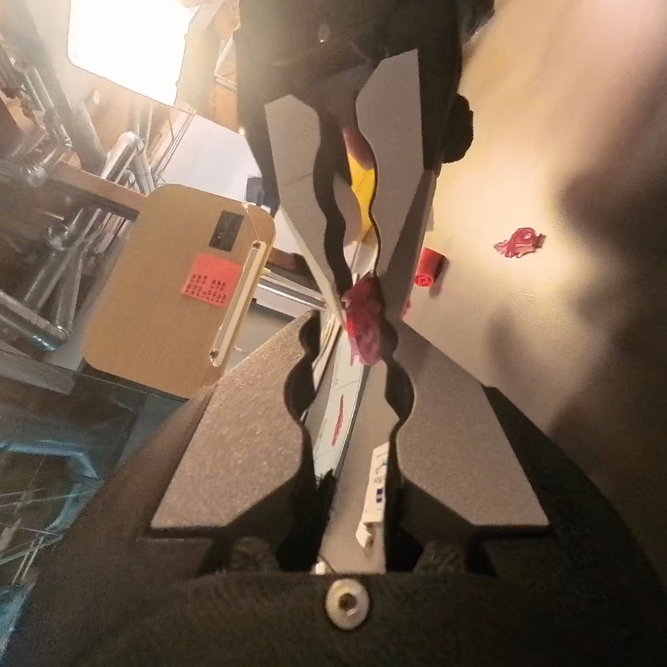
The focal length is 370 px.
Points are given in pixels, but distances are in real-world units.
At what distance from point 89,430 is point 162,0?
17.195ft

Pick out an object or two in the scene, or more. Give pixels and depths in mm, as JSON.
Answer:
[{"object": "red cylinder", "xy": [429, 272], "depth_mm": 267}]

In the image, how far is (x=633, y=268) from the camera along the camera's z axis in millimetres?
114

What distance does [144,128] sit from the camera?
162.07 inches

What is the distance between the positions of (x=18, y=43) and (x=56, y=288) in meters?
1.858

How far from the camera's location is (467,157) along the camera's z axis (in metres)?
0.302

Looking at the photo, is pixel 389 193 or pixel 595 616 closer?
pixel 595 616

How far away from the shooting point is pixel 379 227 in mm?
149

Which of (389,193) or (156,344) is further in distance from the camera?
(156,344)

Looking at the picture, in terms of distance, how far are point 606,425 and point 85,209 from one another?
3937 mm

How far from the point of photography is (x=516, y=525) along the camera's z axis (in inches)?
2.38

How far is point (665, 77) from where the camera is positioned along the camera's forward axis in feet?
0.432

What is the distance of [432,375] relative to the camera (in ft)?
0.320

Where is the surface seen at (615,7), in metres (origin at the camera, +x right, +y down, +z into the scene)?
(0.137, -0.156, 0.179)

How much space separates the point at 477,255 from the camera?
222mm

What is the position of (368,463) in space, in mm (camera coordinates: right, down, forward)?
(28, 97, 265)

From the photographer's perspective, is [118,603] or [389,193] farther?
[389,193]

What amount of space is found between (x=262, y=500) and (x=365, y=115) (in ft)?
0.461
